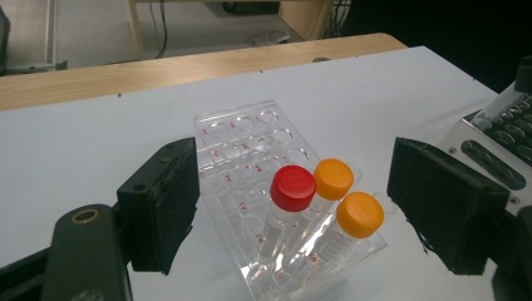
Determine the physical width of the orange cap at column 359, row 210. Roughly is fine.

~20 mm

